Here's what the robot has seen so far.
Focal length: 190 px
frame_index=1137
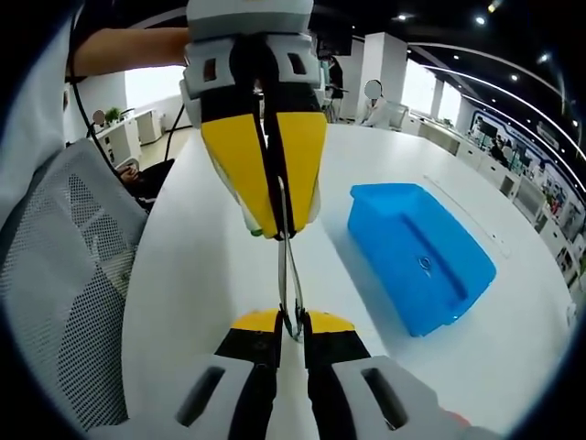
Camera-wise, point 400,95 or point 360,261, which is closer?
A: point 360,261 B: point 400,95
A
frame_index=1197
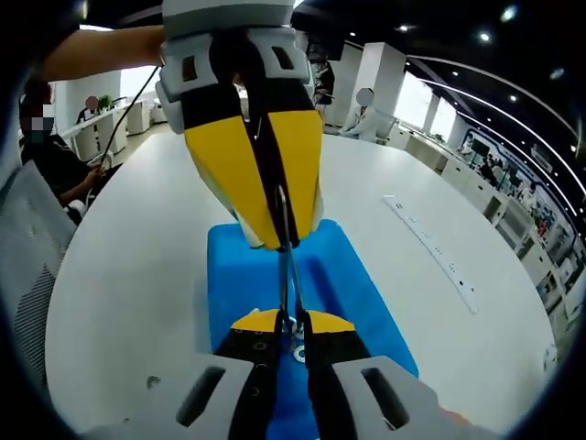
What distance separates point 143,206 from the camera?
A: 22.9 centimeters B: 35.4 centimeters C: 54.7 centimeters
A
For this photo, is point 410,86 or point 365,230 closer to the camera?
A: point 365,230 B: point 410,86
A
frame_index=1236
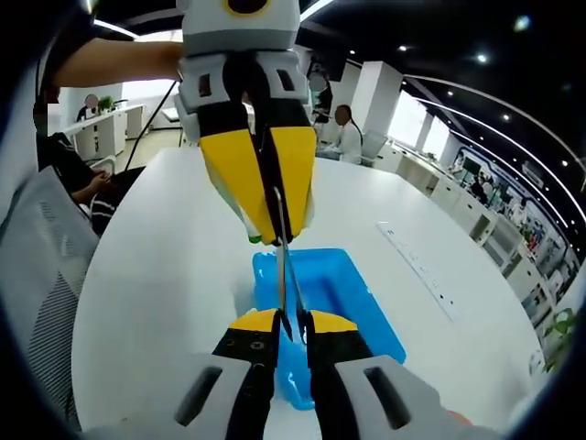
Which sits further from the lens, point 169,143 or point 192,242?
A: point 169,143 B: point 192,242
A
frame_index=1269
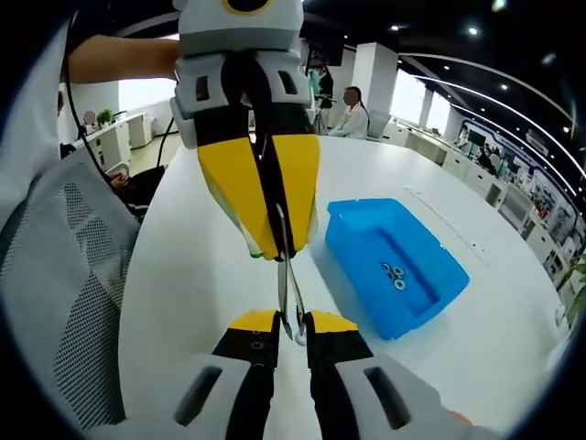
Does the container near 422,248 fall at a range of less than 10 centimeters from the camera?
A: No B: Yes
A
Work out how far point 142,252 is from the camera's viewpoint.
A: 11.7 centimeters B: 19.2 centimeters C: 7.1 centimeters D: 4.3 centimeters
B
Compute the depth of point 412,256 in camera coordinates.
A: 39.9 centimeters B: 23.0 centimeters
B
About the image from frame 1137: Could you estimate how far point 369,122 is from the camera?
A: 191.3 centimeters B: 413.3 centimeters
A
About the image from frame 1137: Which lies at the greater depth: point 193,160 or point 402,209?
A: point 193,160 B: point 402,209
A
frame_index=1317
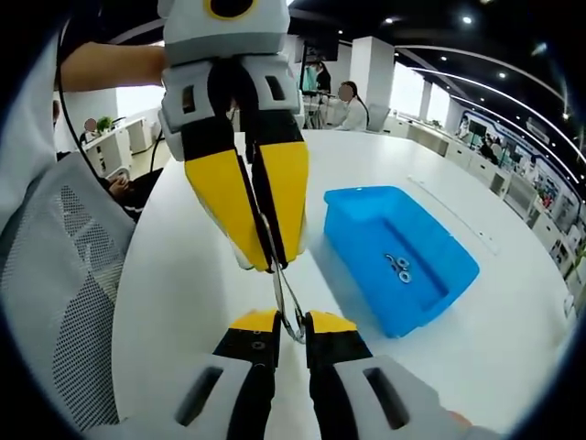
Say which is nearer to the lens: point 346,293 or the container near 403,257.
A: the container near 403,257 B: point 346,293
B
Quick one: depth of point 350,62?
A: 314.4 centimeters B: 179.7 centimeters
A
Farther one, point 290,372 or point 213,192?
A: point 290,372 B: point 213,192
A
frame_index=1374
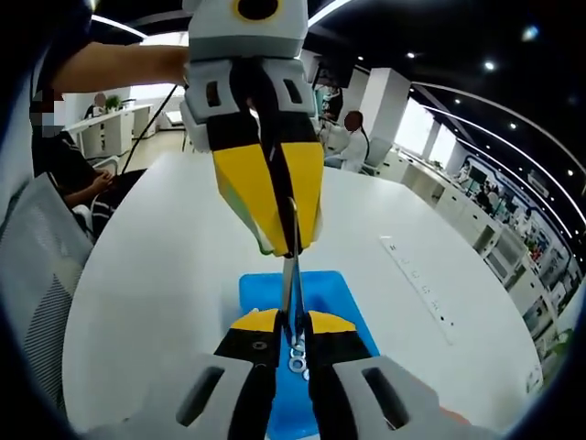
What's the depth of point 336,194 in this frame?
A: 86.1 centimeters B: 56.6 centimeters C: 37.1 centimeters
B
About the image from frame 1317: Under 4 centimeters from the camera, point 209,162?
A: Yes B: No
B
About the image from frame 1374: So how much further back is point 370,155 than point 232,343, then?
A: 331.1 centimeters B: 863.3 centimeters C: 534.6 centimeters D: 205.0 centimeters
D
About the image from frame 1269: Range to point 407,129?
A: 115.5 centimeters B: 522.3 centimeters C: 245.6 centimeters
C
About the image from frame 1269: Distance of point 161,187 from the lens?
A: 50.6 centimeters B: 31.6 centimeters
B
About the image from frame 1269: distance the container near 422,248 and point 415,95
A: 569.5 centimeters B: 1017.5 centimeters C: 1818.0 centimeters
A
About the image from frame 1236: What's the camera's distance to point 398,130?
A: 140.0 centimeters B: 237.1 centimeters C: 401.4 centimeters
C
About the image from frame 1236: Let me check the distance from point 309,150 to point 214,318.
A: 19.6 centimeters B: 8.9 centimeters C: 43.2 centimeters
A
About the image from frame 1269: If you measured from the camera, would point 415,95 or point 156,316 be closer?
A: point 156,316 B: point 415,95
A
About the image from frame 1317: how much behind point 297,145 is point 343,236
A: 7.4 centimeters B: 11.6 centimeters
B
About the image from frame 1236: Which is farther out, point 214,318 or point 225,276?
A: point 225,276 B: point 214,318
A
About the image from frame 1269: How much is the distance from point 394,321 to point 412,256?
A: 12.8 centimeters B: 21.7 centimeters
A
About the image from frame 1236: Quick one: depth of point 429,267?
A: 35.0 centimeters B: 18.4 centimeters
A
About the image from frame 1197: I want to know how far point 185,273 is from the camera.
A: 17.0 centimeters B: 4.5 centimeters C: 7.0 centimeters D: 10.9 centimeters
A
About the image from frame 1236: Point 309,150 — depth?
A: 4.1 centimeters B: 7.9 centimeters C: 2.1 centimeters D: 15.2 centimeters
B
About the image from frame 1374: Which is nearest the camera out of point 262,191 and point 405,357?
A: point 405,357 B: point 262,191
B
